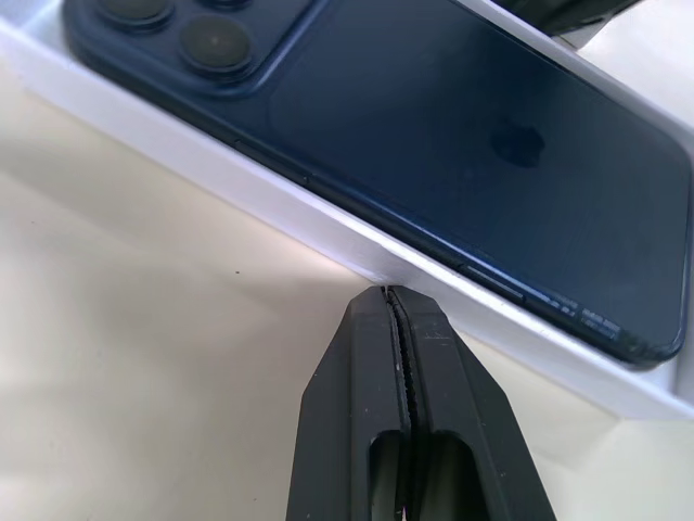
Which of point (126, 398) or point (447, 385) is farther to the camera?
point (126, 398)

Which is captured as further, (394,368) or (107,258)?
(107,258)

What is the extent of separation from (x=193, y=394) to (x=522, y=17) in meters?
0.14

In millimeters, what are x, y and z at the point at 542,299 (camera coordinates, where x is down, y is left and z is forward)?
(8, -40, 87)

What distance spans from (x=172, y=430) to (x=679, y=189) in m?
0.14

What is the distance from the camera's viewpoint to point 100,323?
9.0 cm

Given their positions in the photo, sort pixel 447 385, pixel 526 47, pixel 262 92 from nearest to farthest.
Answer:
pixel 447 385 < pixel 262 92 < pixel 526 47

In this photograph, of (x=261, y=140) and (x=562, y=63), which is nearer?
(x=261, y=140)

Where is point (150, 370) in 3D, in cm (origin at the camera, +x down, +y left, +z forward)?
(2.3, 4.1, 8.9)

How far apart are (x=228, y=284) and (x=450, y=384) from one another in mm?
58

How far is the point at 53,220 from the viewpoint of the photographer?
9.4cm

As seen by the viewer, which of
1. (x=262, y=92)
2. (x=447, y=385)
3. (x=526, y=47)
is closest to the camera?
(x=447, y=385)

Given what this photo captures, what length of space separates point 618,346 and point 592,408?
1.30 inches

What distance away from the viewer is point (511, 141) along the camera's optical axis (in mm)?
101

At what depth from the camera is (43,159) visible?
9.8 centimetres

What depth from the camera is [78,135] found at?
0.332 ft

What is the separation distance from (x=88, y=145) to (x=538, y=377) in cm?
12.5

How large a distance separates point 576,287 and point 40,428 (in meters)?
0.11

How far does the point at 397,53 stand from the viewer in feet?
0.33

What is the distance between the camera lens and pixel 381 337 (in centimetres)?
7.1

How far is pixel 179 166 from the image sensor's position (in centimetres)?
9.6

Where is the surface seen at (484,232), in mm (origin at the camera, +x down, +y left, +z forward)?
(-6, -28, 88)

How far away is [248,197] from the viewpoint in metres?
0.09
